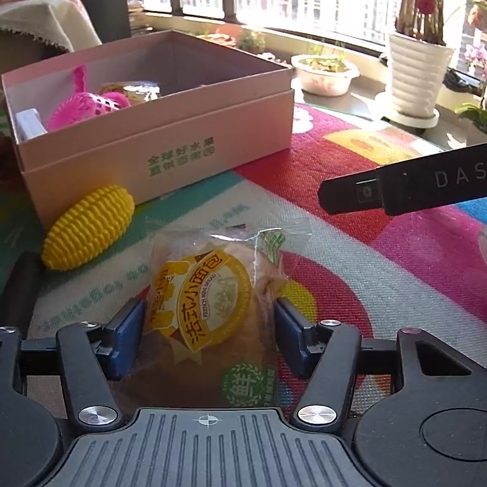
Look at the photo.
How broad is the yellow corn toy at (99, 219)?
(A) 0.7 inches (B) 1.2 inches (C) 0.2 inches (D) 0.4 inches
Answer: B
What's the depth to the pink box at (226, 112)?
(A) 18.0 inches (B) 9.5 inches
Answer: B
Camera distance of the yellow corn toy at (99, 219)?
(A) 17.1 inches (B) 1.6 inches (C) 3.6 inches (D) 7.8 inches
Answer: D
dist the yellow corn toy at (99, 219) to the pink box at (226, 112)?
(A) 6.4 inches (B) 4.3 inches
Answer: B
